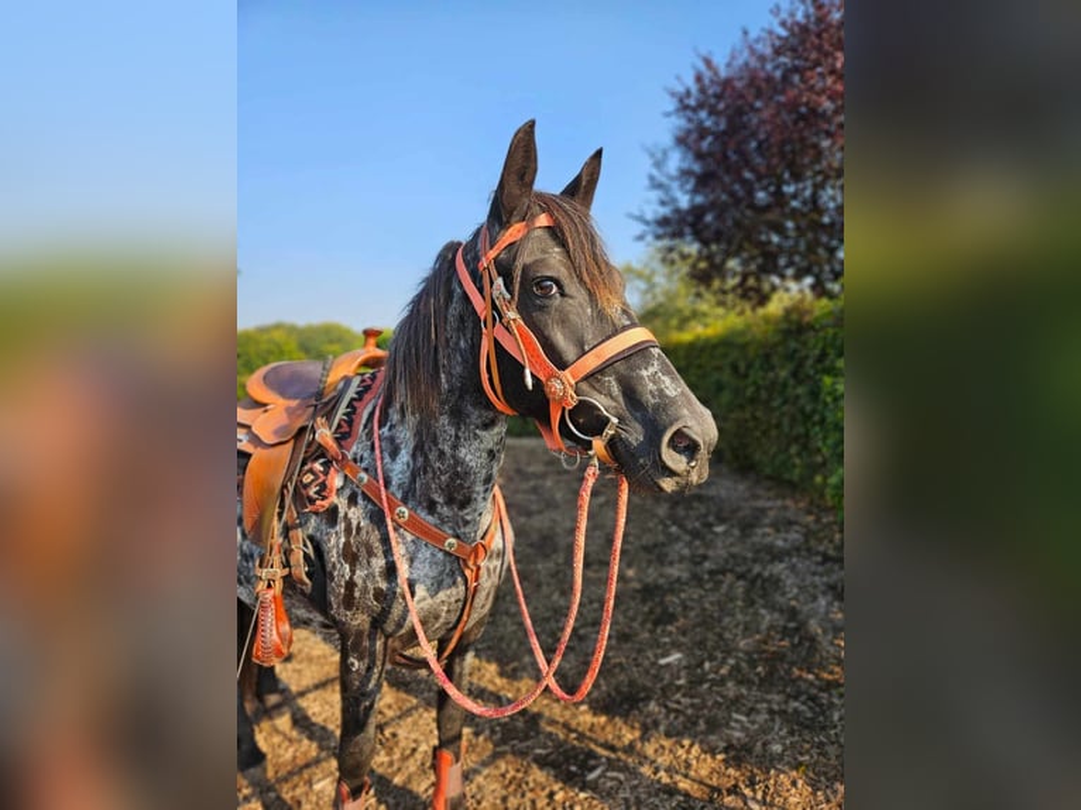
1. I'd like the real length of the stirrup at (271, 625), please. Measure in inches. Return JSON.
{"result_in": 6.0}
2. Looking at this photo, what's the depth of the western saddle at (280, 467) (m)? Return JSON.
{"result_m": 1.358}
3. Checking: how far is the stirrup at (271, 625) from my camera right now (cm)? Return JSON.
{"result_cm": 126.4}
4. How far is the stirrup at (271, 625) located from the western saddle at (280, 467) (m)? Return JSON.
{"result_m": 0.292}
